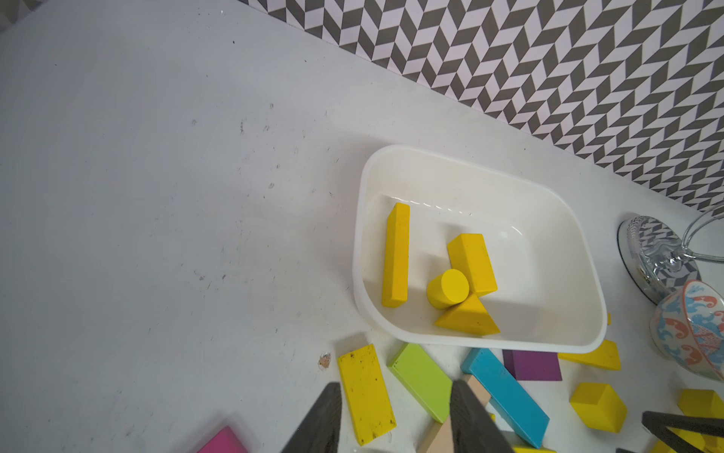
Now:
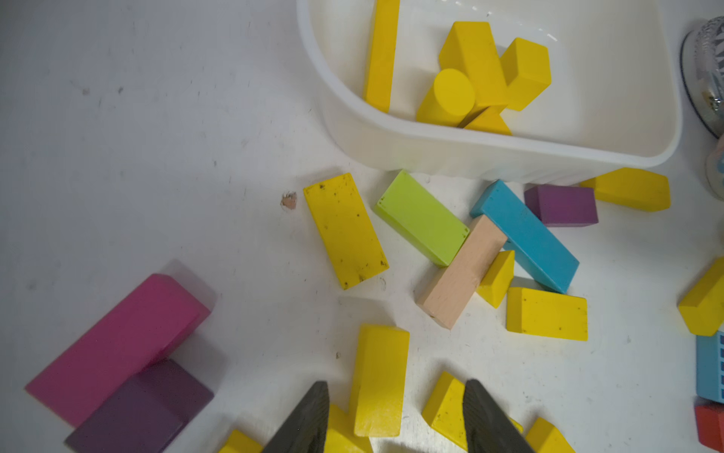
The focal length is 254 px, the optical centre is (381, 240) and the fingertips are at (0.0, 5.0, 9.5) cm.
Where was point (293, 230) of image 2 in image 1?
[325, 385]
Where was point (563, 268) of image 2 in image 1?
[536, 425]
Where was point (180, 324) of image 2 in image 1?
out of view
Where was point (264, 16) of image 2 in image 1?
[323, 222]
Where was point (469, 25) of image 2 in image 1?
[470, 236]
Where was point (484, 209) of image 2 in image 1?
[472, 369]
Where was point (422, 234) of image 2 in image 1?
[423, 394]
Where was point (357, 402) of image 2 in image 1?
out of view
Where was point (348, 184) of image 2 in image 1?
[371, 353]
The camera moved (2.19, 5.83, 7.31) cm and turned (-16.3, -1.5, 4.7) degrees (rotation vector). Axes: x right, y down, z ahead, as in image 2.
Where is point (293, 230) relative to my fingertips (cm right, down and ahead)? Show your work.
In image 1: (325, 385)
Lens distortion: small, but non-square pixels can throw off triangulation
Depth by eye ≈ 16.2 cm
Right of the camera = (x - centre x) * depth / focal length = (293 - 381) * 16.2 / 254 = -5.6 cm
Down from the camera = (y - centre y) * depth / focal length = (230 - 240) * 16.2 / 254 = -0.6 cm
From the fingertips = (right, down, depth) - fingertips = (-5.6, -0.6, 16.2) - (0.0, 5.0, 9.5) = (-5.6, -5.6, 6.7) cm
Is that point where the fingertips would close? no
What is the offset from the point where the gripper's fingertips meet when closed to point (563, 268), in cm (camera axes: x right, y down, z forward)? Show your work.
In image 1: (536, 425)
Lens distortion: small, but non-square pixels can throw off triangulation
Depth by eye ≈ 19.8 cm
Right of the camera ≈ 14.1 cm
Down from the camera ≈ 2.0 cm
From the fingertips = (right, down, depth) - fingertips = (14.1, 2.0, 19.8) - (0.0, 5.0, 9.5) = (14.1, -3.0, 10.3) cm
Is that point where the fingertips would close? no
